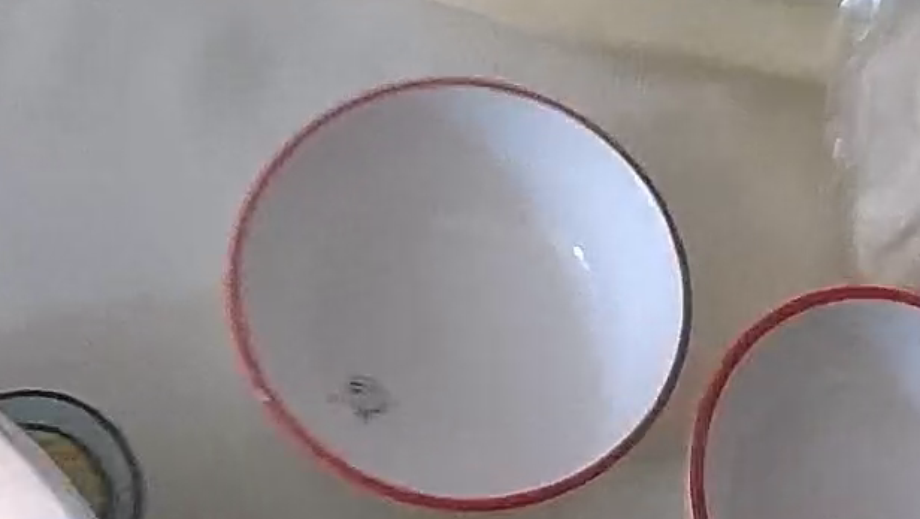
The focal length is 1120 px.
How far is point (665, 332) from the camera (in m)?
0.22
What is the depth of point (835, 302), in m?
0.23
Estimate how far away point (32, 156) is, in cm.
23.4
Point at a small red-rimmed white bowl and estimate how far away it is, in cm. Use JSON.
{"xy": [457, 275], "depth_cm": 24.0}
